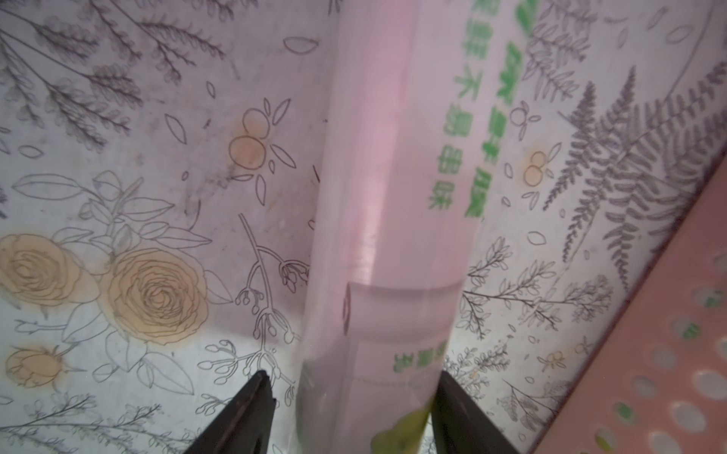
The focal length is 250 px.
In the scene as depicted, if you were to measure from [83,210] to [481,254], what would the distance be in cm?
15.9

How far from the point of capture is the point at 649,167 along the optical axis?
116 millimetres

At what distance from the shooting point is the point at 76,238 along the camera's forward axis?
0.094m

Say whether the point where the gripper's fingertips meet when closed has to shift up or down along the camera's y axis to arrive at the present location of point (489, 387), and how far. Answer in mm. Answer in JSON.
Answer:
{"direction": "down", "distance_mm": 26}

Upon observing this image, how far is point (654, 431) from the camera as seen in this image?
0.350 ft

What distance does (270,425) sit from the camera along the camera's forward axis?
92mm

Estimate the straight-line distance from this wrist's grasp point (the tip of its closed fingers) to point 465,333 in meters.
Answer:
0.061

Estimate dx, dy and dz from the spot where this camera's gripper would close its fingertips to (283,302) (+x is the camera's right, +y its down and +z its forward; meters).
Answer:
(-0.031, -0.022, 0.014)

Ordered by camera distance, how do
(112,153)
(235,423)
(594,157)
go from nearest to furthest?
(235,423), (112,153), (594,157)

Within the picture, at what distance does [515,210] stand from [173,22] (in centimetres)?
14.5

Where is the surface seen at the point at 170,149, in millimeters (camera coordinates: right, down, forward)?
(-67, -28, 91)

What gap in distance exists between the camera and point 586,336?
13.5cm

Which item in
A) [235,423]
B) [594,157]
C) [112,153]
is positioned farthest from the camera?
[594,157]

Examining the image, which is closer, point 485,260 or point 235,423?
point 235,423

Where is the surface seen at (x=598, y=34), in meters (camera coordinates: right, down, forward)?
(0.096, -0.073, 0.100)

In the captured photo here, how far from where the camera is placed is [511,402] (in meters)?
0.138

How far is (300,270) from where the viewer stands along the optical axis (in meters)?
0.107

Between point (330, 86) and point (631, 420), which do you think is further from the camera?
point (631, 420)

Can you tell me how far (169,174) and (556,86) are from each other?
0.505ft

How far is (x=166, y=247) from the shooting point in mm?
99

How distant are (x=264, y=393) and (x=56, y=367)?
0.095 m

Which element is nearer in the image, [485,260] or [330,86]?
[330,86]

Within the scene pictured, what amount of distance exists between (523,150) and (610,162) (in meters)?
0.043

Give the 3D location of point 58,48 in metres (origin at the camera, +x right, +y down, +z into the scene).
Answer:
(-0.095, -0.056, 0.081)

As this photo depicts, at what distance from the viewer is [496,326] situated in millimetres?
126

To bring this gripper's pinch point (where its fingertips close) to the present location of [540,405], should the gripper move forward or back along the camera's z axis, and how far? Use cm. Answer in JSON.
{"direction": "forward", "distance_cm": 4.7}

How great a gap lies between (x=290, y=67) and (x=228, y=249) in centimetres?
6.8
